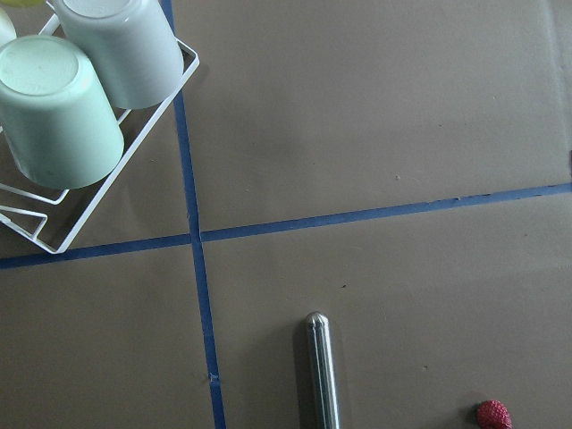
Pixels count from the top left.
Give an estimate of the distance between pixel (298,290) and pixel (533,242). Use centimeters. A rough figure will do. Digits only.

25

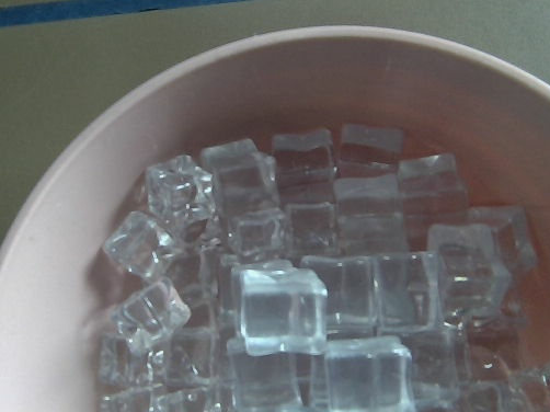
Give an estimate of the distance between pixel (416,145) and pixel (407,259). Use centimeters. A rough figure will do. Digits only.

4

